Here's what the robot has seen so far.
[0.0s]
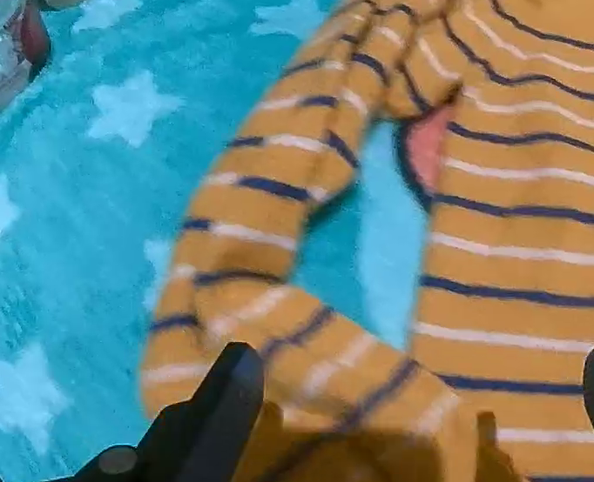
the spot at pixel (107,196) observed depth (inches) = 10.9
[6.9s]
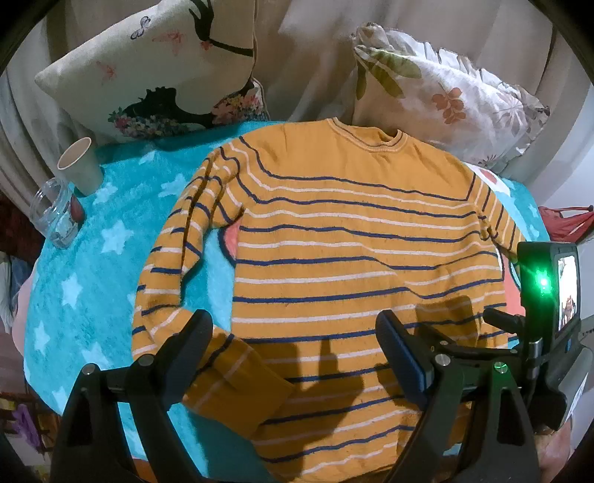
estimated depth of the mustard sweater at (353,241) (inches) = 9.9
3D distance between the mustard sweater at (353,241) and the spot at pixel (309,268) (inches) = 2.5
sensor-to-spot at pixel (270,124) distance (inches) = 13.5
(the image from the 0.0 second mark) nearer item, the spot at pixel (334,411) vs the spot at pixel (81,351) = spot at pixel (334,411)
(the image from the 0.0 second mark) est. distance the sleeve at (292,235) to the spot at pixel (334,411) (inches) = 2.9
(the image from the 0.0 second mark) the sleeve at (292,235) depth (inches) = 8.7
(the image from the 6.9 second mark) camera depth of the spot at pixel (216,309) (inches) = 8.6
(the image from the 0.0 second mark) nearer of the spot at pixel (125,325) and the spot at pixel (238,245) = spot at pixel (238,245)
